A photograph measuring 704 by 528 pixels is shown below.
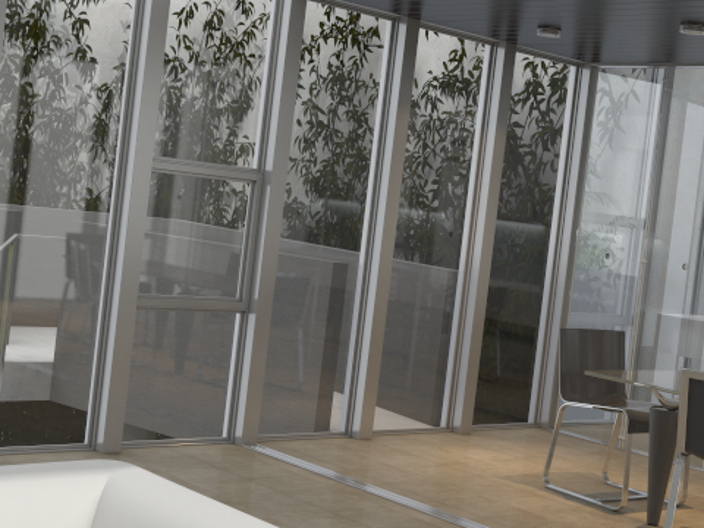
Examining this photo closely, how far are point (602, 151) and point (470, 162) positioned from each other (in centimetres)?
110

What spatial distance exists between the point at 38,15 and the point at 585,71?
4242 millimetres

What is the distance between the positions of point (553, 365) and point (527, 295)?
572mm

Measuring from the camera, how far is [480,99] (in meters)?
8.83

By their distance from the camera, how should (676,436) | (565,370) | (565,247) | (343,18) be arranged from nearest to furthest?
(676,436) < (565,370) < (343,18) < (565,247)

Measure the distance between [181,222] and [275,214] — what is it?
1.90ft

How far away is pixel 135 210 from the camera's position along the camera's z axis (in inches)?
279

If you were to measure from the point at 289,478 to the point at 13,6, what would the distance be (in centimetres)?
282

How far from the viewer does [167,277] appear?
7.41 metres

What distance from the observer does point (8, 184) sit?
22.1 ft

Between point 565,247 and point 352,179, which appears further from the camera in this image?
point 565,247

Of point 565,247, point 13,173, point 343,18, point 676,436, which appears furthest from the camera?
point 565,247

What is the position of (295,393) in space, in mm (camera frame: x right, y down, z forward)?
(-345, 801, 8086)

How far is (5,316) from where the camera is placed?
22.3 ft

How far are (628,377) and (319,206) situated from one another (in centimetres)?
224

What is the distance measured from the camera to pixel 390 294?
851cm

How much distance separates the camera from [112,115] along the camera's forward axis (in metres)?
7.06

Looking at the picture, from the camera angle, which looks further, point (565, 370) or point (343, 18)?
point (343, 18)

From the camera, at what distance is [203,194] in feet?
24.6

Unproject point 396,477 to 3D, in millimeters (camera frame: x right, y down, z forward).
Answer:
(253, 1195, 7305)

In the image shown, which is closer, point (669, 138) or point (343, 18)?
point (343, 18)

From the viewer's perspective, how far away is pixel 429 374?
8.81 metres

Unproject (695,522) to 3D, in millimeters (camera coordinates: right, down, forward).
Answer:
(1855, 1397, 6938)
